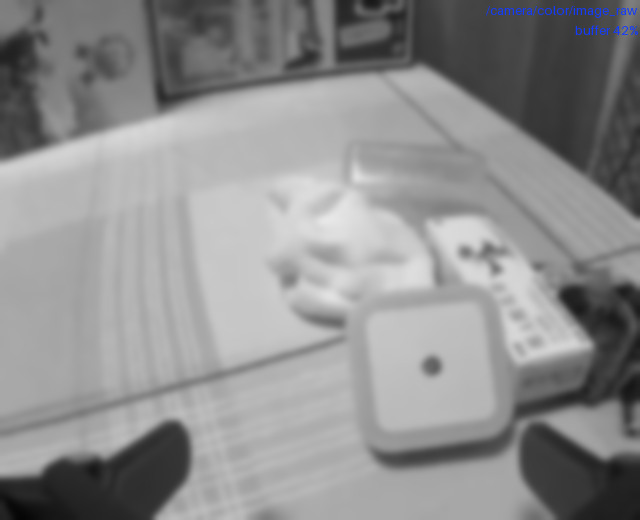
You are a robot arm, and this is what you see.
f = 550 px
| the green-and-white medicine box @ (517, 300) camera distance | 23.8 centimeters. |
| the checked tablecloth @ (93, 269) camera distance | 32.6 centimeters. |
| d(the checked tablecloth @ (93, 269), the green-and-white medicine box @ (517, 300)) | 25.2 centimeters. |
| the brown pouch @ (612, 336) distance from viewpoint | 21.6 centimeters. |
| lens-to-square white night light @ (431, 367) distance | 21.0 centimeters. |
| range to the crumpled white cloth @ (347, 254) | 26.8 centimeters. |
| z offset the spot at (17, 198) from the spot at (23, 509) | 32.4 centimeters. |
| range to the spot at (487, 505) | 19.6 centimeters. |
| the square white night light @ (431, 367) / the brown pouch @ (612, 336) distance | 8.7 centimeters. |
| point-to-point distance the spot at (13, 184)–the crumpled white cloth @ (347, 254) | 32.8 centimeters. |
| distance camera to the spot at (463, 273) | 26.2 centimeters. |
